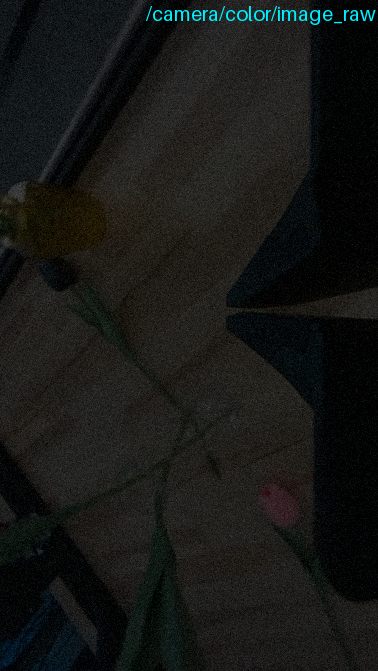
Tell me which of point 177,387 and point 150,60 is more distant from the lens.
point 177,387
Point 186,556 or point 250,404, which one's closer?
point 250,404
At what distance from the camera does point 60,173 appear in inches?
14.1
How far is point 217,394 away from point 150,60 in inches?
12.5
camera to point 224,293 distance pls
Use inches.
13.0
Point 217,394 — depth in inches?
14.5
